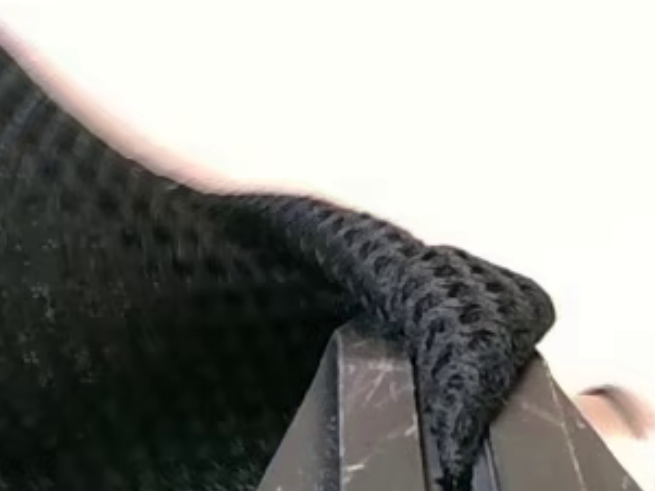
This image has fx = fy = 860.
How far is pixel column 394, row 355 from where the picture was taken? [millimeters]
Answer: 73 millimetres
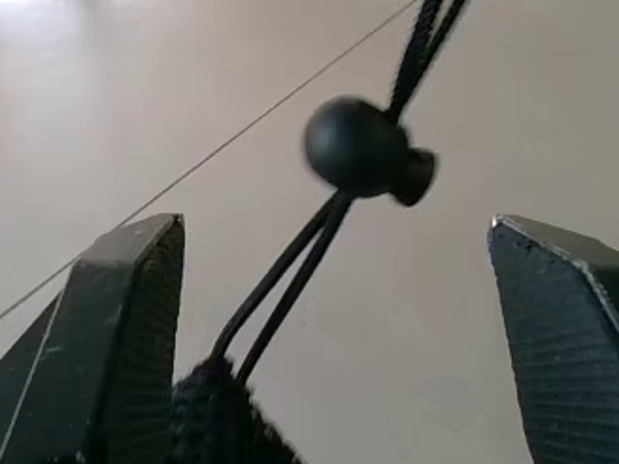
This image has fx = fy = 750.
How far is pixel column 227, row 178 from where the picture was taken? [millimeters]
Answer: 302 millimetres
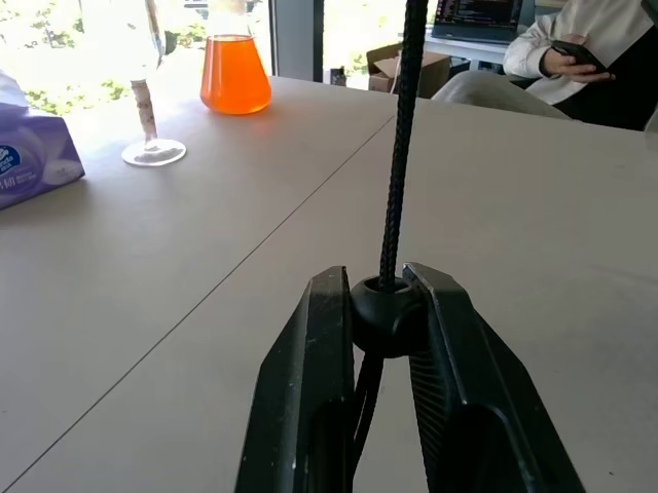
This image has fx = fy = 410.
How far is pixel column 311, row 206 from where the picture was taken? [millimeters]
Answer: 348 millimetres
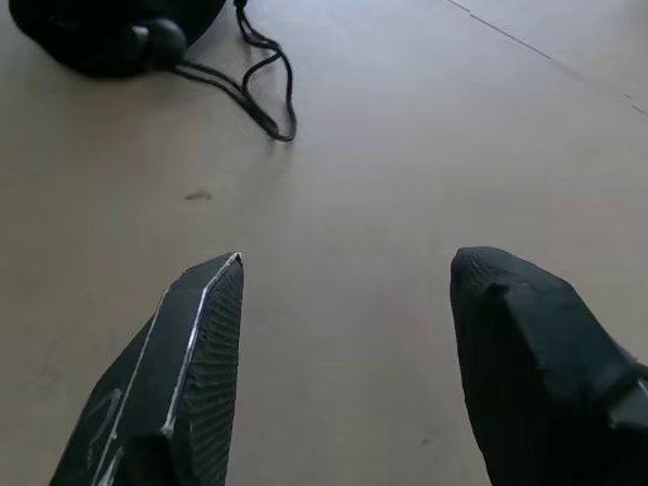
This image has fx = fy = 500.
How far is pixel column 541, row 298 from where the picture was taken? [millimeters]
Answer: 71 millimetres
